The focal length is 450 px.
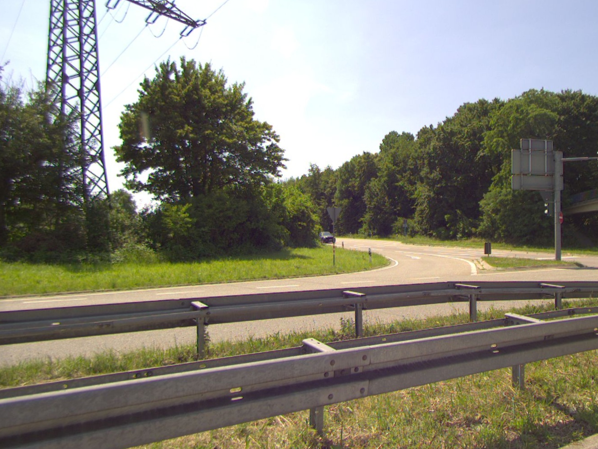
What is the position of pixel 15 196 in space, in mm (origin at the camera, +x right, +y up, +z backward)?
(-13843, 1327, -23409)

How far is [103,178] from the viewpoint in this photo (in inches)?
1154

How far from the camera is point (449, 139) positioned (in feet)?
210

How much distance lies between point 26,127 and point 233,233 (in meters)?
10.4

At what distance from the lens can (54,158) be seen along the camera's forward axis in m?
20.8

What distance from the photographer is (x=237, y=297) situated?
1081 centimetres

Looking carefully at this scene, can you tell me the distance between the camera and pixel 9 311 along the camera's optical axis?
9614 mm

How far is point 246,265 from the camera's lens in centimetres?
1969

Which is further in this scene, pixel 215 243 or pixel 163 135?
pixel 163 135

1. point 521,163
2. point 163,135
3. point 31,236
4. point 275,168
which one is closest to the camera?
point 31,236

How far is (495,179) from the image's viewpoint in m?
54.8

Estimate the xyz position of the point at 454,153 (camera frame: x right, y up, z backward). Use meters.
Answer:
(23.83, 10.51, -66.23)

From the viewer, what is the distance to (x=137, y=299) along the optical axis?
10.8 m

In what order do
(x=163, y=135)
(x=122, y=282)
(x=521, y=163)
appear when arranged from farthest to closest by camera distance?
(x=163, y=135) > (x=521, y=163) > (x=122, y=282)

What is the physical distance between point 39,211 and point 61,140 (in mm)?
3769

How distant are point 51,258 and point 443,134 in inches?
2251

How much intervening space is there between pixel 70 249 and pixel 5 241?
3.74 meters

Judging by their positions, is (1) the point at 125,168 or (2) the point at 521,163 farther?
(1) the point at 125,168

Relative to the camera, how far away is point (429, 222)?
70.6m

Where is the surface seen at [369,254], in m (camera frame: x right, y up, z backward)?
(4.66, -1.91, -29.11)

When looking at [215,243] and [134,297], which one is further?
[215,243]

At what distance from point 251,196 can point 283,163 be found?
300 centimetres

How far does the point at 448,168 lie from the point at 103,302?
205 ft
